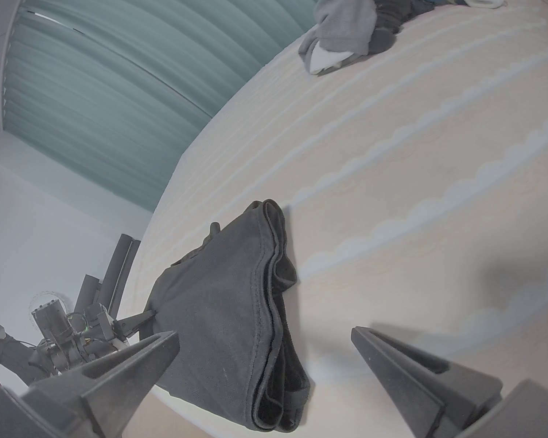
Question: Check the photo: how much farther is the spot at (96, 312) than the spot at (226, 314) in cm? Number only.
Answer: 7.8

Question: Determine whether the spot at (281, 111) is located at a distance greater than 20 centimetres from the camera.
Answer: Yes.

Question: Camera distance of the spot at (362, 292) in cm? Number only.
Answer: 11.0

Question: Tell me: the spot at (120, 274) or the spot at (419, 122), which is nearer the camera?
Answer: spot at (419, 122)

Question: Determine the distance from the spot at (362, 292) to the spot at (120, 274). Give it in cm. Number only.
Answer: 248.7

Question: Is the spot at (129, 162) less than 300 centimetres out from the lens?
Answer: Yes.

